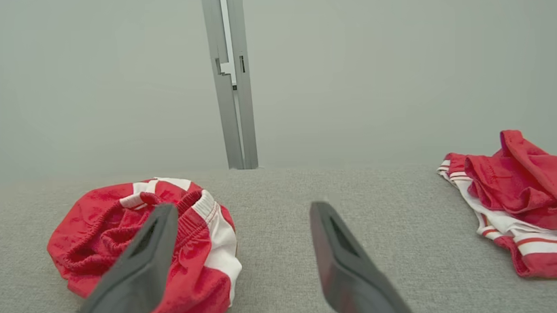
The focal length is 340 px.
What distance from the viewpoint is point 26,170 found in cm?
90.6

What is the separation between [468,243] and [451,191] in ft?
0.34

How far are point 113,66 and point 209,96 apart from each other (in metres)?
0.24

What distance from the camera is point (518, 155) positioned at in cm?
36.0

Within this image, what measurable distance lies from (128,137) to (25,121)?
12.07 inches

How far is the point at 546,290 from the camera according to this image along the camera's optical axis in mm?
265

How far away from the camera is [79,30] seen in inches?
29.14

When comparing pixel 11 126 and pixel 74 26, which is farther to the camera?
pixel 11 126

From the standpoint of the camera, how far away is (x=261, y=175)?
48.8 cm

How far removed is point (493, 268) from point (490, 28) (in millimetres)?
566

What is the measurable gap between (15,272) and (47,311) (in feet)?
0.28

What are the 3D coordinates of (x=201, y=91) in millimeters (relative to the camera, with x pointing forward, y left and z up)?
(779, 178, 151)

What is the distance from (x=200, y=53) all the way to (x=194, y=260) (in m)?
0.61

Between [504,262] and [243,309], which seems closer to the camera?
[243,309]

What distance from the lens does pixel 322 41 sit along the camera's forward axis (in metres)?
0.72

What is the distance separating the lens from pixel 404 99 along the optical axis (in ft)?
2.47

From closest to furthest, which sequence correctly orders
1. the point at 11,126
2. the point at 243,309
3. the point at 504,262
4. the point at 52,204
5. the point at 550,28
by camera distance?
1. the point at 243,309
2. the point at 504,262
3. the point at 52,204
4. the point at 550,28
5. the point at 11,126

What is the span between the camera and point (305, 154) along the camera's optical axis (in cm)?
81.9

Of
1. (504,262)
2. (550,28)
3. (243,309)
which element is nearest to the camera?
(243,309)

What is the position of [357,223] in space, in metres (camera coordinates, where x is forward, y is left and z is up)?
(0.351, -0.079, -0.069)

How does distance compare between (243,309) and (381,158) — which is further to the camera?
(381,158)

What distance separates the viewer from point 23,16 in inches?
28.87

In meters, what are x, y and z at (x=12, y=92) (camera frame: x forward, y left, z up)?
(0.811, 0.704, 0.175)
